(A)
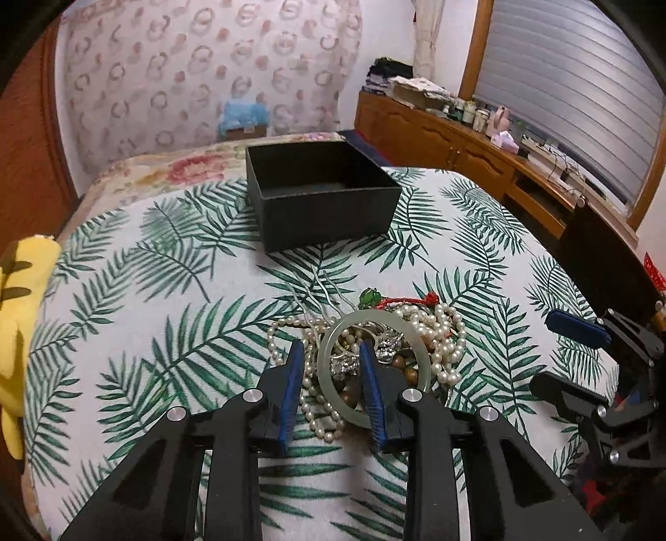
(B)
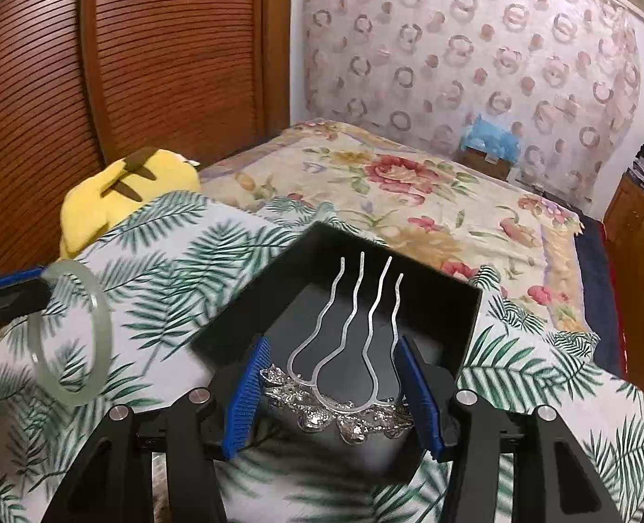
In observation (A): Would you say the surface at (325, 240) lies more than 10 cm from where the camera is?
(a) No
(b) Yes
(b) Yes
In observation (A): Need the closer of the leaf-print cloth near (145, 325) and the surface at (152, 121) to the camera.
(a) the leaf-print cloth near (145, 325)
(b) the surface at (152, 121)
(a) the leaf-print cloth near (145, 325)
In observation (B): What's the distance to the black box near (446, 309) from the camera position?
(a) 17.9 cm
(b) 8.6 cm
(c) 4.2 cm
(a) 17.9 cm
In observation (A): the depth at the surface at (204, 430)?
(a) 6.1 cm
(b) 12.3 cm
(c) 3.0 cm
(a) 6.1 cm
